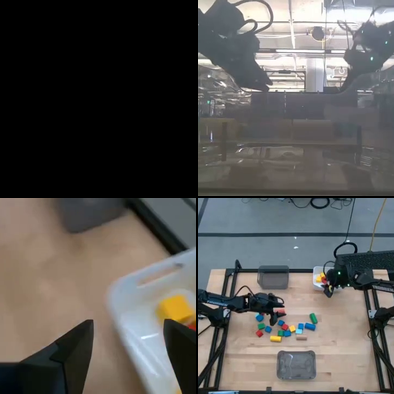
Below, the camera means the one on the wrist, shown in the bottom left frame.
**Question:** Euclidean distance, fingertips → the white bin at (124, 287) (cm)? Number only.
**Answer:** 7.2

